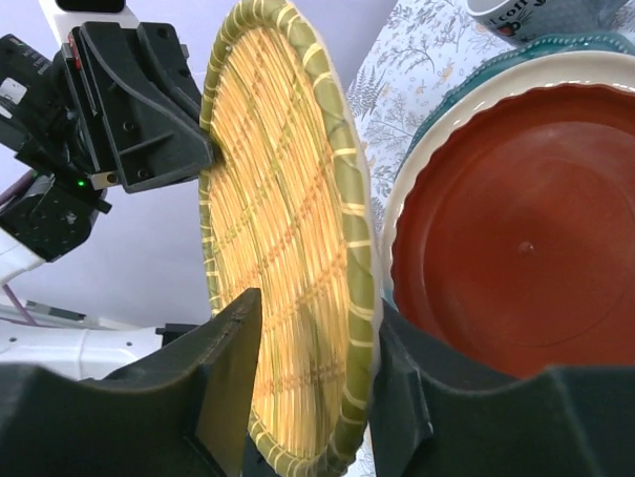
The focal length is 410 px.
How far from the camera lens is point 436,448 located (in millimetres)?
59

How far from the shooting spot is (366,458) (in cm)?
35.0

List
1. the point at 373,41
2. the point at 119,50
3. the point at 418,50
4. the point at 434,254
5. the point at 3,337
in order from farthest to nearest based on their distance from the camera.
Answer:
1. the point at 373,41
2. the point at 418,50
3. the point at 3,337
4. the point at 434,254
5. the point at 119,50

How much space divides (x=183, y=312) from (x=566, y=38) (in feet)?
2.644

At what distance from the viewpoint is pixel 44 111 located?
0.947 feet

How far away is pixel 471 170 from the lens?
269 millimetres

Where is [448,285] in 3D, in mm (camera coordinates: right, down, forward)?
(85, 30, 268)

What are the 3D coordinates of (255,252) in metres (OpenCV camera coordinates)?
(-0.030, 0.007, 0.197)

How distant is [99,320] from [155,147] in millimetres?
714

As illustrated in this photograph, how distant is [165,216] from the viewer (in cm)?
74.9

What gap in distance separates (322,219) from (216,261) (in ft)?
0.390

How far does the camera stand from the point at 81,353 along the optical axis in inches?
17.90

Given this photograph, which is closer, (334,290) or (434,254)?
(334,290)

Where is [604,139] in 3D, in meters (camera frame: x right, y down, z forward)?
(0.144, -0.050, 0.206)

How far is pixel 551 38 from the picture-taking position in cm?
26.7

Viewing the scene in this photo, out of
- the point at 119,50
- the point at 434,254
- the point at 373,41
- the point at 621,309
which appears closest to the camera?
the point at 621,309

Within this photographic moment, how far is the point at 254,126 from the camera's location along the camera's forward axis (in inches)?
6.97

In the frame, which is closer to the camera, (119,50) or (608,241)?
(608,241)

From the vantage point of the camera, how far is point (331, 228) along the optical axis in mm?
127

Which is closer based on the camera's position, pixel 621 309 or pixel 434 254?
pixel 621 309

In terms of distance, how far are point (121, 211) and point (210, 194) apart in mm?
575

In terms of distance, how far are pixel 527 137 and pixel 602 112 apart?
0.041 m

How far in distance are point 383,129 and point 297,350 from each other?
0.412m
